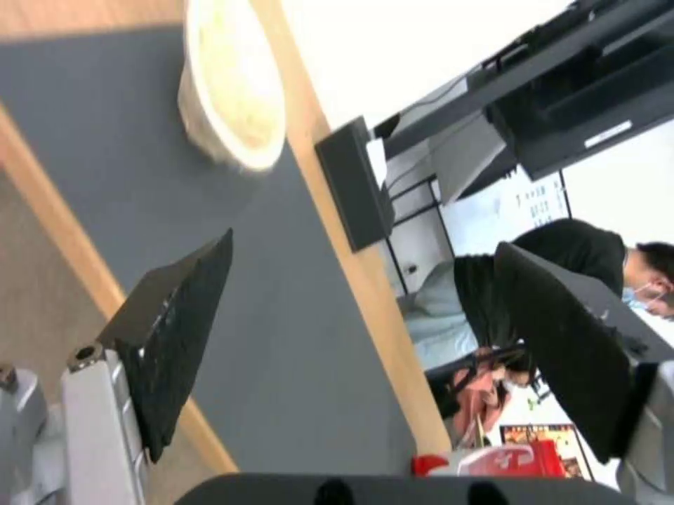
Using depth, how far is the bowl @ column 236, row 85 from the spot at column 599, row 186? No need to be exact.
about 297 cm

What depth would a depth sensor at the camera report for the bowl @ column 236, row 85? No need to be exact.
about 43 cm

How far from the camera would you say the spot at column 491, row 409 is? No need to be exact.
about 221 cm

How far off is the spot at column 273, row 93 from whoever took this picture? No need to be exact.
about 45 cm

Estimate depth: the spot at column 52, row 463. No need to be exact.
about 7 cm

Q: distance between the spot at column 503, row 100 and the spot at column 451, row 155? No need to be exact.
about 102 cm

Where along the depth axis is the spot at column 251, row 26, counting from the camera? No need to be exact.
about 43 cm

